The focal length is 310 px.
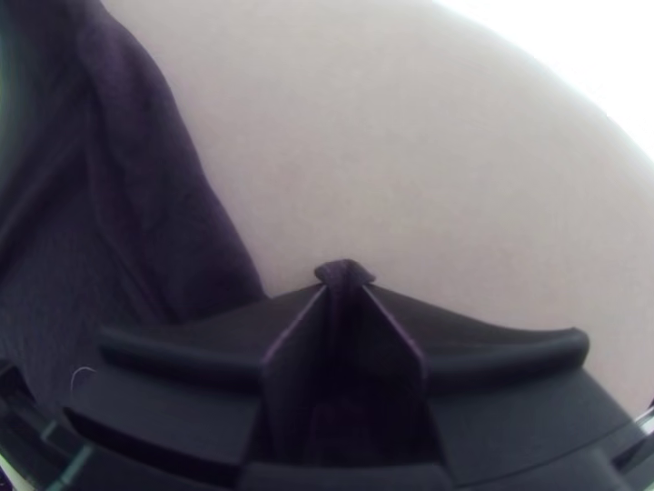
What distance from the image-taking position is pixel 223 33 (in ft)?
0.446

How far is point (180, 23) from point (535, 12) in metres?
0.217

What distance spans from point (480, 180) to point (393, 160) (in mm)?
37

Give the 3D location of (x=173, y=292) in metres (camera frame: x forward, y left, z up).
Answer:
(0.122, 0.066, -0.022)

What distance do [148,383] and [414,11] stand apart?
17.6 cm

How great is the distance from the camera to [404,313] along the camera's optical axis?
0.071m

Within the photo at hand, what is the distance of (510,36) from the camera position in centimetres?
11.3

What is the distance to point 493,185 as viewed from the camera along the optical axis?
113mm

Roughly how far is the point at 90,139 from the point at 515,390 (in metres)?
0.198

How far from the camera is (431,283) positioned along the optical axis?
0.381 ft

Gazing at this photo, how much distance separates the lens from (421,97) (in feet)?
0.390

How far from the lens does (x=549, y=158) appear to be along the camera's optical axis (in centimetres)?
10.9

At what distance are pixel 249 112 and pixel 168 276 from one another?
82 millimetres

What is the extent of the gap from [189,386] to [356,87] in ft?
0.417

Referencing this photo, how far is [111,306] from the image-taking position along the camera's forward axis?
0.127 metres

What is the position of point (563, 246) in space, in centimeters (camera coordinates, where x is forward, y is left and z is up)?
(10.7, -10.2, -0.4)

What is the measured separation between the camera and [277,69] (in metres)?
0.130

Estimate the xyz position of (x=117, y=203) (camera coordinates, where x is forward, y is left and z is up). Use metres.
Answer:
(0.127, 0.103, 0.017)
